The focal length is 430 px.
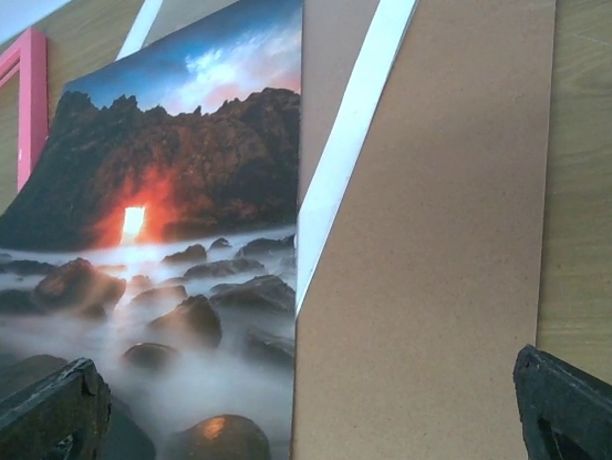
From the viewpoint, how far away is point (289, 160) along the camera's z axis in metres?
0.286

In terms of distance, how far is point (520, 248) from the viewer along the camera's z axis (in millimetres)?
202

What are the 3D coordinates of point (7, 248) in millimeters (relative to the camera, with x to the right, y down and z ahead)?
(-295, 19, 424)

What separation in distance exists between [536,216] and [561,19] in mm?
109

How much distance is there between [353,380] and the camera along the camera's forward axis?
0.222m

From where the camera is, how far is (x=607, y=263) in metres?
0.184

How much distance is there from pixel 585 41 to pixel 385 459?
22.9cm

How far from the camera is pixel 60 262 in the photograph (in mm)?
374

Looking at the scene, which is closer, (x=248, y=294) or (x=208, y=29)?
(x=248, y=294)

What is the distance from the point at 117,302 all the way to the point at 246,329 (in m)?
0.123

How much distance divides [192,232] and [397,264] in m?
0.155

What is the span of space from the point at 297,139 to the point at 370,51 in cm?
7.3

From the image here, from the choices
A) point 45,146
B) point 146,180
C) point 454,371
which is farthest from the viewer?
point 45,146

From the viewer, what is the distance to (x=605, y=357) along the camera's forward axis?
175mm

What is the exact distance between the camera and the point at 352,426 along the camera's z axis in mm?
216

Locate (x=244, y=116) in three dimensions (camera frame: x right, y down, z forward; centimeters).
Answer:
(-4.6, -8.3, 31.9)

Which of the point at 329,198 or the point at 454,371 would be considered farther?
the point at 329,198

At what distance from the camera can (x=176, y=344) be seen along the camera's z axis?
0.288m

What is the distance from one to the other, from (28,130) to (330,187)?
1.212ft

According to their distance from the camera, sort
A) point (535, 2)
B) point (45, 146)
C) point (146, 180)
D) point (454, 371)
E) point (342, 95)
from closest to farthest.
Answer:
point (454, 371), point (535, 2), point (342, 95), point (146, 180), point (45, 146)

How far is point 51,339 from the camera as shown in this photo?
35.3 centimetres

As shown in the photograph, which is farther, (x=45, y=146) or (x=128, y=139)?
(x=45, y=146)

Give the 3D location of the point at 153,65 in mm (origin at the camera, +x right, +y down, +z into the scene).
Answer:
(-141, -151, 398)
